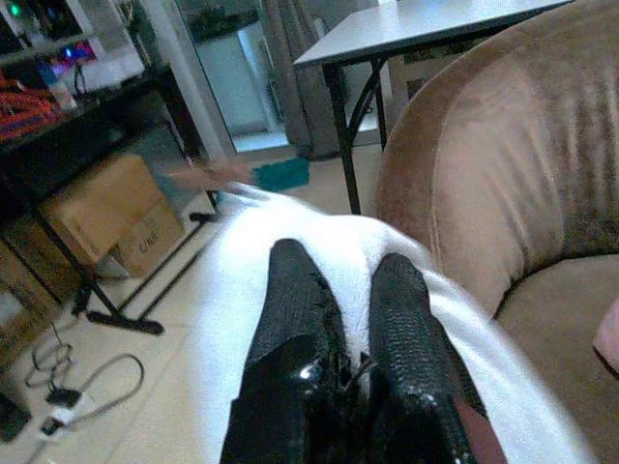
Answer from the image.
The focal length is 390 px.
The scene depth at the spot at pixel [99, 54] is 143.4 centimeters.
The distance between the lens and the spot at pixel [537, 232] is 59.8 centimeters.
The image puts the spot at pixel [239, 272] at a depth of 11.1 centimeters.
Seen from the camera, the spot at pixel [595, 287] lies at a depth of 57.7 centimeters.
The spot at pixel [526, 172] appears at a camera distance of 56.9 centimeters.
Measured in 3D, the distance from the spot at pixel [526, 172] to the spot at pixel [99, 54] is 150.5 centimeters.
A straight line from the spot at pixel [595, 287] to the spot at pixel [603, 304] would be 3.7 centimeters long.
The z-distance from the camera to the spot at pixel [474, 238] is 51.5 centimeters.
